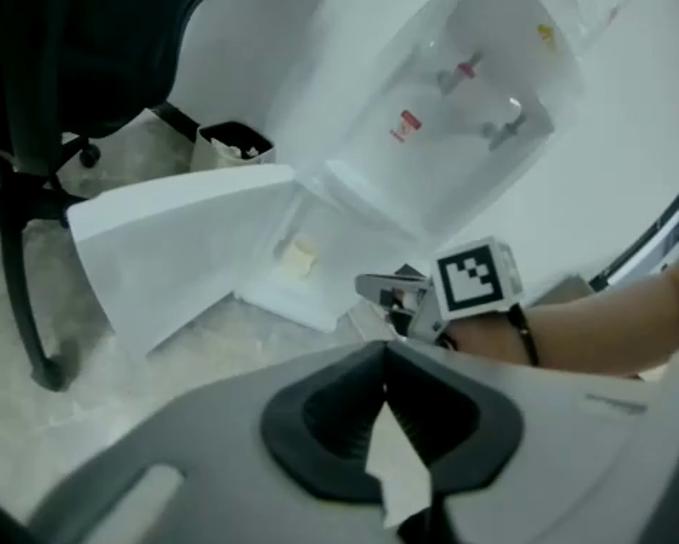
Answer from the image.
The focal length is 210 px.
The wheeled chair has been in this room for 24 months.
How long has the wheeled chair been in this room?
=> 24 months
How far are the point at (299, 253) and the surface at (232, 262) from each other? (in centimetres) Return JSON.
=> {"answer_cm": 19.7}
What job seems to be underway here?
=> Someone seems to be using hand-held grippers to handle a pale scrap of material near an open white container.
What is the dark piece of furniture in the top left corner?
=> An office chair
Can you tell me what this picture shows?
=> A gripper's-eye view of an open white appliance or bin with a clear interior, a second gripper strapped near someone's wrist, and a black office chair on the left.
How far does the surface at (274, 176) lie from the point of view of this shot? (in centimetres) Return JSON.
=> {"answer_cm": 27.5}
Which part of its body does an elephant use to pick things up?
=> Its trunk
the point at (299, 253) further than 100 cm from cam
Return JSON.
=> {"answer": false}
